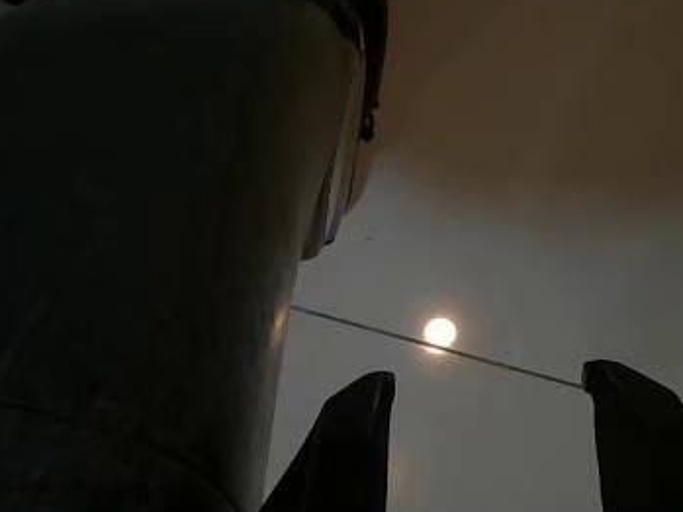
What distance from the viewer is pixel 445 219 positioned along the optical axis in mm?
588

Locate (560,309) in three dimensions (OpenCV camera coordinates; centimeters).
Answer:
(17.2, 4.2, 60.9)

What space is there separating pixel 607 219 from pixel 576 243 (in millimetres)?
29

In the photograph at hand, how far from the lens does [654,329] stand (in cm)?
60.8

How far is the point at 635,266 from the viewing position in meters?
0.589

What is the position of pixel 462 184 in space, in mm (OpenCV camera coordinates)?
(89, -52, 574)

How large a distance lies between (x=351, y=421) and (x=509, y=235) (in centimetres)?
51.6

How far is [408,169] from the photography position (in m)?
0.573

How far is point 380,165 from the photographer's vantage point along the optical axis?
1.886 feet

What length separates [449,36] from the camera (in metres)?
0.533

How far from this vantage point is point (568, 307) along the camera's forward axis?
608 mm

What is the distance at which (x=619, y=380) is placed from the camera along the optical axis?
9.8 centimetres

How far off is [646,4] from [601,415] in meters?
0.483

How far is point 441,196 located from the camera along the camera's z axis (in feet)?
1.904

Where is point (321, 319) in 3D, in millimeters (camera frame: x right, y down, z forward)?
(-15, 50, 631)
